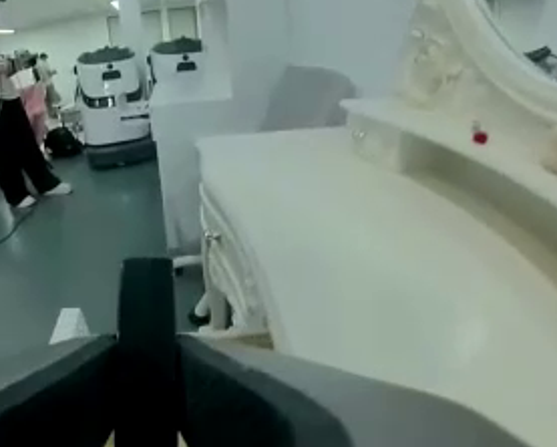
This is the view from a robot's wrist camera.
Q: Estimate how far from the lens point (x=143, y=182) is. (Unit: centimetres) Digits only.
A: 216.0
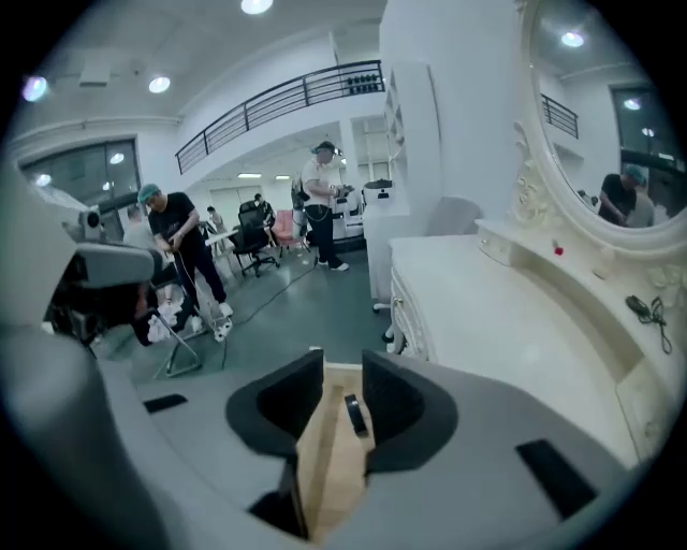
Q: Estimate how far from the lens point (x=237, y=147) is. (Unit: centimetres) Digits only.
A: 288.7
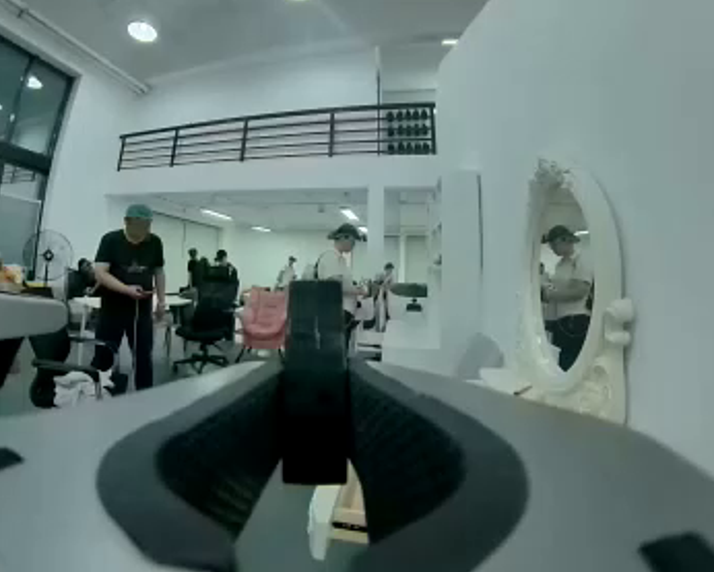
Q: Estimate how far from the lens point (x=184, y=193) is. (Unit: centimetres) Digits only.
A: 473.3
